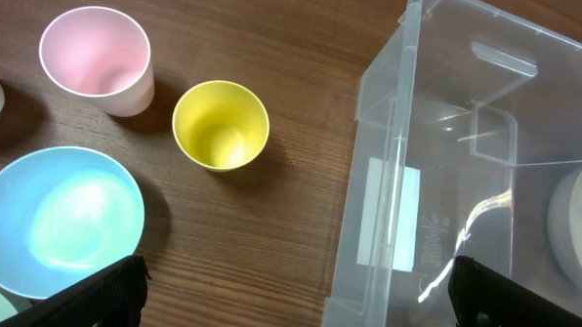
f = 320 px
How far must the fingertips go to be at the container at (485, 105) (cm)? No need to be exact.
42 centimeters.

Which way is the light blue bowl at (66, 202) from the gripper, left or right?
Left.

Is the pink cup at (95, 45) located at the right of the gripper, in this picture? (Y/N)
N.

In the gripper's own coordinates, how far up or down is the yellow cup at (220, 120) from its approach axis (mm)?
Down 35 millimeters.

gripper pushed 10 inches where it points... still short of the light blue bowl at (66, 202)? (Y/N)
N.

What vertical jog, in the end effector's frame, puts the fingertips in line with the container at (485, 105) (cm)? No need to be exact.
Down 5 centimeters.

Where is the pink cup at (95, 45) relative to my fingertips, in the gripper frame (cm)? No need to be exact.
Left 18 centimeters, then up 4 centimeters, then forward 23 centimeters.

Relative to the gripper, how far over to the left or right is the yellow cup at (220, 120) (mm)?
Left 83 millimeters.

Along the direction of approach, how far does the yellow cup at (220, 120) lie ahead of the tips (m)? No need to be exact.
0.24 meters.

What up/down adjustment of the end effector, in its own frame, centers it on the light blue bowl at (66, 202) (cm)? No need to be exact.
Down 9 centimeters.

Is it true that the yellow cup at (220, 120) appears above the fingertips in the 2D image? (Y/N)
Y.

